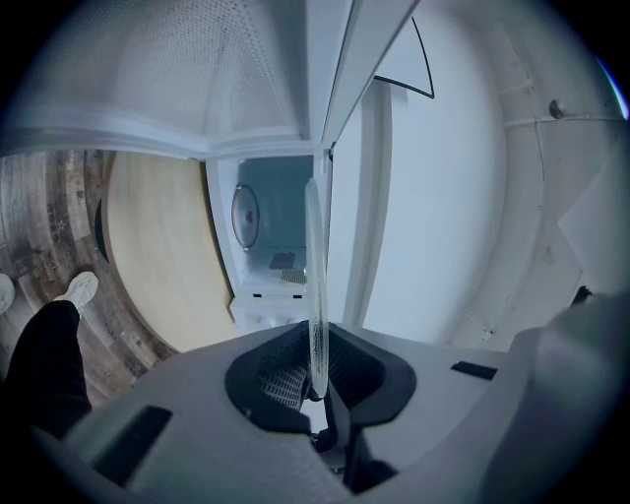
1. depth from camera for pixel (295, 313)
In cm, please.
34 cm
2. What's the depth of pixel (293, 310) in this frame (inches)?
13 in
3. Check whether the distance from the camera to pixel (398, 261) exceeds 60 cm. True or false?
true
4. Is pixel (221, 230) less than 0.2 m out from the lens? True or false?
false
